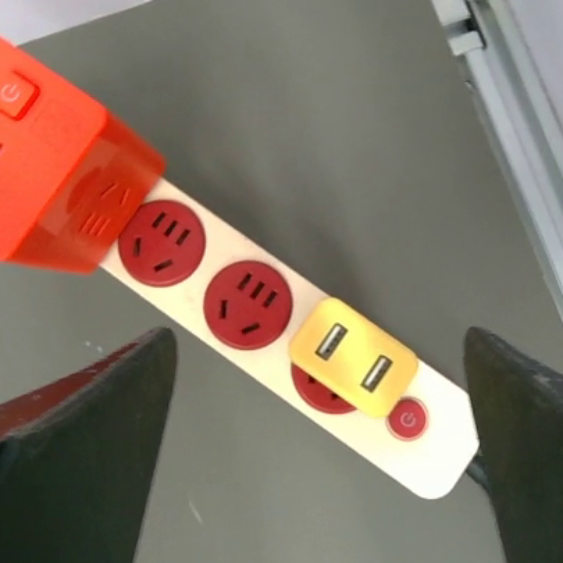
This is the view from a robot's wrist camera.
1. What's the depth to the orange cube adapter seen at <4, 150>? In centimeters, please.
16.3 cm
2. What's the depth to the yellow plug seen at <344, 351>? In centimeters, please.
18.2 cm
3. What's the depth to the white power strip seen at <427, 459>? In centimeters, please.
22.1 cm
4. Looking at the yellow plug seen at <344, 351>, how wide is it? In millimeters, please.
26 mm
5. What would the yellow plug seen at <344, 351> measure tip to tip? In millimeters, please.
40 mm
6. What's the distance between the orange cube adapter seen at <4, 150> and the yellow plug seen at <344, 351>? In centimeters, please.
12.2 cm
